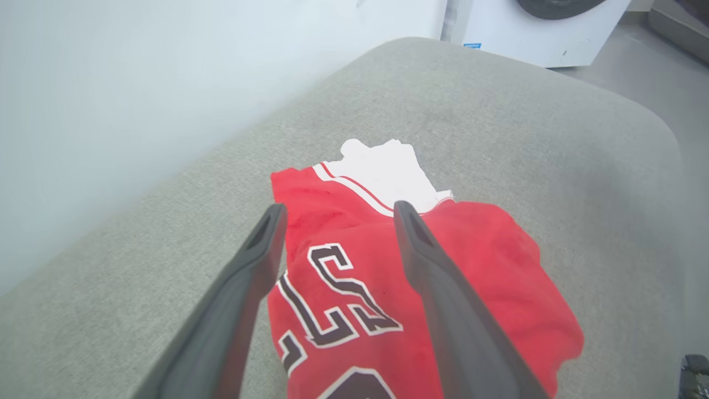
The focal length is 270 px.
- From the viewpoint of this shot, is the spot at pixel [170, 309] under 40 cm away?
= yes
